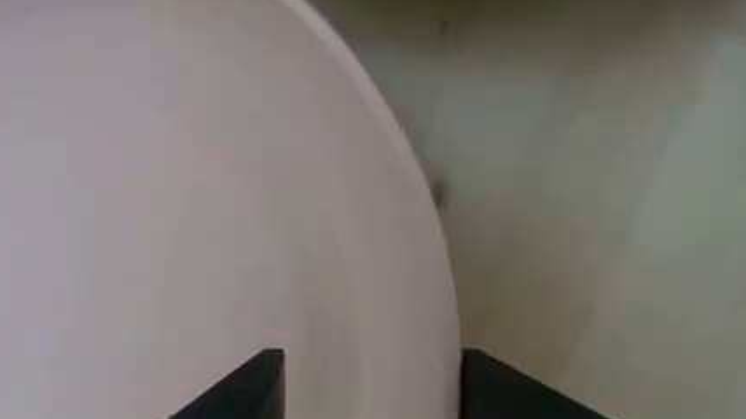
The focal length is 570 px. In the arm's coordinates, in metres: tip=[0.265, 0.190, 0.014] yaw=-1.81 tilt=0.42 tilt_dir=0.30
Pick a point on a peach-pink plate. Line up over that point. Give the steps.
Peach-pink plate: at (21, 227)
Going straight down, the gripper lands at: (384, 372)
Offset right in the image ≈ -0.093 m
Offset up in the image ≈ 0.034 m
Image right, in the arm's axes = (cos(yaw), sin(yaw)) = (cos(-1.81), sin(-1.81)) = (-0.237, -0.972)
Image up, in the arm's axes = (-sin(yaw), cos(yaw)) = (0.972, -0.237)
Move = offset right · image right + offset up · image up = -0.093 · (-0.237, -0.972) + 0.034 · (0.972, -0.237) = (0.055, 0.082) m
Target = tip + move = (0.265, 0.190) + (0.055, 0.082) = (0.320, 0.272) m
Distance to move = √(0.055² + 0.082²) = 0.099 m
Lined up before moving (within 0.02 m)? 0.099 ≥ 0.02, so no
